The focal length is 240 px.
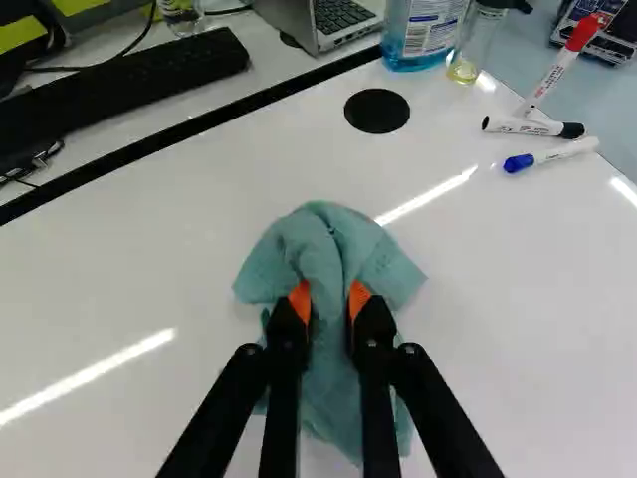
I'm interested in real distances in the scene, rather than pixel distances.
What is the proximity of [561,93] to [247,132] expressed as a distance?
213.1 cm

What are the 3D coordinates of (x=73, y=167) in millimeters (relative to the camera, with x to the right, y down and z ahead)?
(-332, -105, 301)

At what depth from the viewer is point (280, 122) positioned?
1.073 feet

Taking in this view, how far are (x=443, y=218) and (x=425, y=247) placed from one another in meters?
0.043

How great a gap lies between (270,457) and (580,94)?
2.383 metres

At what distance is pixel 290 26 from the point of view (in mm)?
369

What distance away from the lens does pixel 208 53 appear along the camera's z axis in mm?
347

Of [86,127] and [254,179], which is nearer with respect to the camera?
[254,179]

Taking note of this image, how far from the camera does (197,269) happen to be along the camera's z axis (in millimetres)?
246

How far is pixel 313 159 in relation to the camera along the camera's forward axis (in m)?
0.299

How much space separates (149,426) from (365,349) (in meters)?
0.206

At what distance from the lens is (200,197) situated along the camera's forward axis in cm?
28.2

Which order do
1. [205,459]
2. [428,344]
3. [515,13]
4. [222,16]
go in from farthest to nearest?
[515,13] > [222,16] > [428,344] > [205,459]

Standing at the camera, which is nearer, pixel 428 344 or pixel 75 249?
pixel 428 344

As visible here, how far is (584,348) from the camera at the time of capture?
204mm

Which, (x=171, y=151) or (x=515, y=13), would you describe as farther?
(x=515, y=13)

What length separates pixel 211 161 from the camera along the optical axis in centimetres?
30.3

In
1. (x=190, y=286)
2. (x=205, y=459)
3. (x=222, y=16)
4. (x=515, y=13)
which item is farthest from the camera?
(x=515, y=13)

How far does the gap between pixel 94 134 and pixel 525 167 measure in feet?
1.843

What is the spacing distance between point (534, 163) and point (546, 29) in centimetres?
273.3

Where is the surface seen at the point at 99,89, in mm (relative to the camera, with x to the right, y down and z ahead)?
(-316, -220, 317)

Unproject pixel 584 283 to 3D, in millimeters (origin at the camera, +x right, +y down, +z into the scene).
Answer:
(252, 34, 227)

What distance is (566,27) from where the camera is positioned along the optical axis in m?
1.579
